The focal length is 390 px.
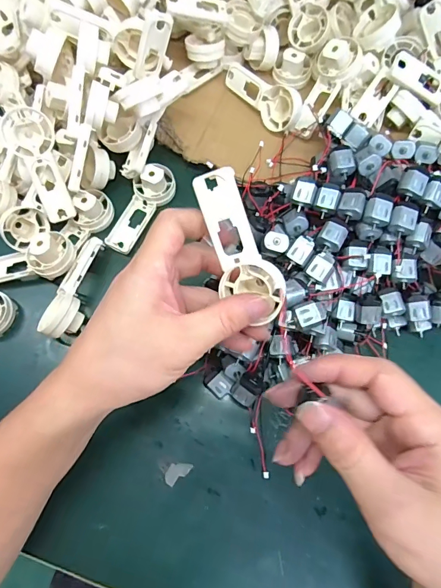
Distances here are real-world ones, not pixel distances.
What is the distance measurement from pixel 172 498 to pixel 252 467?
67 mm

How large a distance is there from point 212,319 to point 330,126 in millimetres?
223

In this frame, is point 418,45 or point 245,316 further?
point 418,45

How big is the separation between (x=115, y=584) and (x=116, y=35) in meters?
0.447

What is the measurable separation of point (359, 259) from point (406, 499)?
178 millimetres

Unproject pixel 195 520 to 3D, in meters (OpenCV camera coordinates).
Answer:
(-0.019, 0.176, 0.301)

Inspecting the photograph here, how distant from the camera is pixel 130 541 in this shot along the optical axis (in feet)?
0.977

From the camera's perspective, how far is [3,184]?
13.79 inches

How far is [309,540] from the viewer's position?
29.9 cm

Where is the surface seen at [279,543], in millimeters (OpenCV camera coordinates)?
(45, 191, 297)

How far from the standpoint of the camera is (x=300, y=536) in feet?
0.981

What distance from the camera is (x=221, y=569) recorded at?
0.952 ft

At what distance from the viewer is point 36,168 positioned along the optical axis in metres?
0.332

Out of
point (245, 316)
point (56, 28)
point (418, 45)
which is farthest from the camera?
point (418, 45)

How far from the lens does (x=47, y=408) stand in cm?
21.0

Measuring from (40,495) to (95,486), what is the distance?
2.53 inches

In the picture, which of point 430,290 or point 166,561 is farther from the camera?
point 430,290

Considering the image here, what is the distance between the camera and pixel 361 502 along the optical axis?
0.184 metres

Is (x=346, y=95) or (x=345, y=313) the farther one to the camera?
(x=346, y=95)

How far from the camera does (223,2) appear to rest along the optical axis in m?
0.362

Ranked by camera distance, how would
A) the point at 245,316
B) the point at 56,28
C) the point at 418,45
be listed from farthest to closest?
the point at 418,45 > the point at 56,28 > the point at 245,316

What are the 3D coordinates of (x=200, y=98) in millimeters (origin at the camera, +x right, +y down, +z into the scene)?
(-21, -204, 405)

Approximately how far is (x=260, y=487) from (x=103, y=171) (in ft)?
1.002
